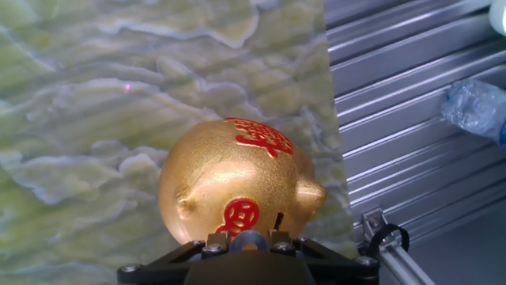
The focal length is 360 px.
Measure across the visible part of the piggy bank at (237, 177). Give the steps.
Physical size ≈ 14.1 cm
Opposite edges: (160, 183), (313, 173)
Apparent size = √((313 - 160)² + (183 - 173)²) = 153 px
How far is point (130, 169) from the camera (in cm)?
37.2
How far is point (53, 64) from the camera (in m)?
0.310
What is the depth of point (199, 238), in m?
0.294
